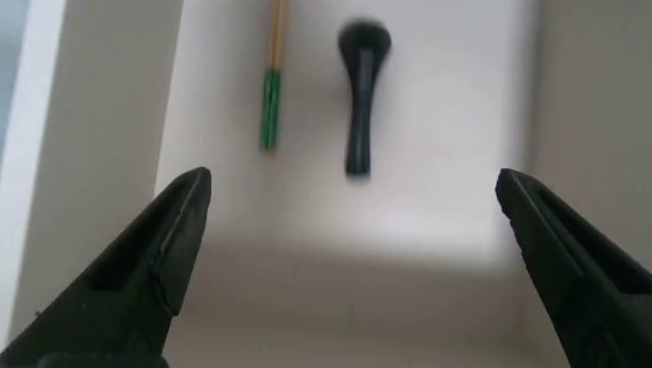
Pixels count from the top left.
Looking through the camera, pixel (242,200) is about 13.0 inches away.
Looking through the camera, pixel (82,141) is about 8.6 inches away.
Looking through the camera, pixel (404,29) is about 12.9 inches away.
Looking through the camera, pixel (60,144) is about 7.9 inches away.
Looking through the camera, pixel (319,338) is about 12.4 inches away.
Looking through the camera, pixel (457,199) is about 13.5 inches away.
